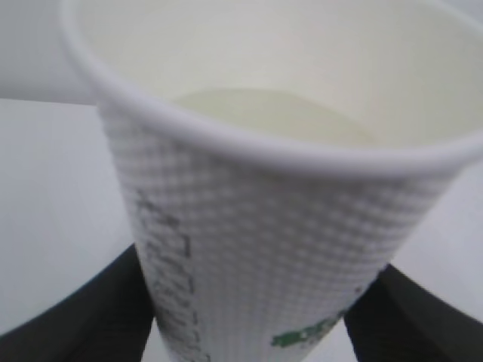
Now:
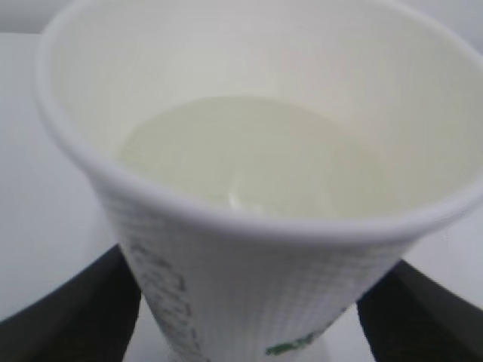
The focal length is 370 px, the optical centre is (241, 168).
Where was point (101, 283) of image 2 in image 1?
on the gripper
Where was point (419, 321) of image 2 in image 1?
on the gripper
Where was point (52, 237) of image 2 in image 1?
hidden
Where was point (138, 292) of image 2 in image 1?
on the gripper
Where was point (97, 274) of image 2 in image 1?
on the gripper
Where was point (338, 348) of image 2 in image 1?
out of view
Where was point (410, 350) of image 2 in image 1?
on the gripper
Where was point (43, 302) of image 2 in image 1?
on the gripper
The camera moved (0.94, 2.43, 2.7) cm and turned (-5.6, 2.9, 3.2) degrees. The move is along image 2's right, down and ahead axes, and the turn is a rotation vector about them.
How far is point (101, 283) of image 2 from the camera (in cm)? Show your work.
In image 1: it moves with the camera, so can't triangulate
Depth ≈ 9.0 cm
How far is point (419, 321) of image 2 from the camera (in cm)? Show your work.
In image 1: it moves with the camera, so can't triangulate
Depth ≈ 8.0 cm
